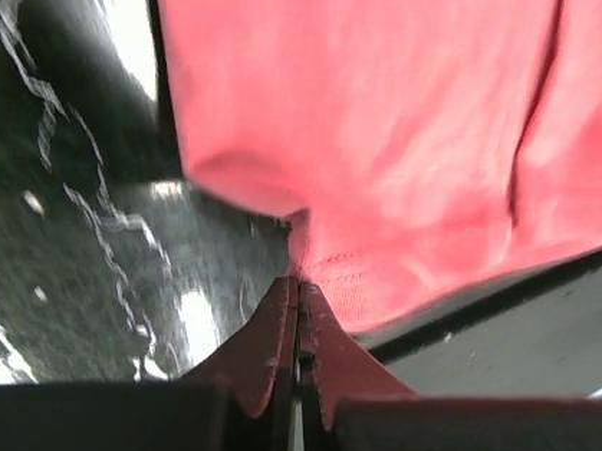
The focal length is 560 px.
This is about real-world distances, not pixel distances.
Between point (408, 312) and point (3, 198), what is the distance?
0.571ft

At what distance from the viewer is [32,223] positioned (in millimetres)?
154

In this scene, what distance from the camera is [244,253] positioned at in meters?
0.193

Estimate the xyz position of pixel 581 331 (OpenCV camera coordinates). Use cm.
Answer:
(16.7, 6.3, 33.0)

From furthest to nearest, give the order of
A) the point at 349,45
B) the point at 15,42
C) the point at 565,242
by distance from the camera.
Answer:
1. the point at 565,242
2. the point at 349,45
3. the point at 15,42

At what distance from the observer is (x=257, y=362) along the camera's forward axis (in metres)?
0.089

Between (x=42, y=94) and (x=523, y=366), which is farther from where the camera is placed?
(x=523, y=366)

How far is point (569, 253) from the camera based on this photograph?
0.872ft

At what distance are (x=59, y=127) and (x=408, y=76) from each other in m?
0.108

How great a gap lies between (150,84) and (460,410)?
136 mm

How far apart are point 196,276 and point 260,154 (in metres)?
0.047

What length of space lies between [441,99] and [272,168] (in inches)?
2.55

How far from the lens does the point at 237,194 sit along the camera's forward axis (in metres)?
0.177

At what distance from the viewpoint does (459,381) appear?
294 millimetres

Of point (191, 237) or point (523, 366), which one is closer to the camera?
point (191, 237)

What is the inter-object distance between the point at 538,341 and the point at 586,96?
148 mm

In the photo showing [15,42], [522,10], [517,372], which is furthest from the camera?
[517,372]

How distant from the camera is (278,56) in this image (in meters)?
0.161

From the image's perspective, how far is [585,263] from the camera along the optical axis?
0.305 metres

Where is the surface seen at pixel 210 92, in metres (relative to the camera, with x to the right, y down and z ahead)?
(-0.025, -0.037, 0.157)

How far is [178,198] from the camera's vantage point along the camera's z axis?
0.171m

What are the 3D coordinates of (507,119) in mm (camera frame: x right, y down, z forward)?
(78, -40, 211)

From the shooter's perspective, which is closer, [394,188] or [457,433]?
[457,433]
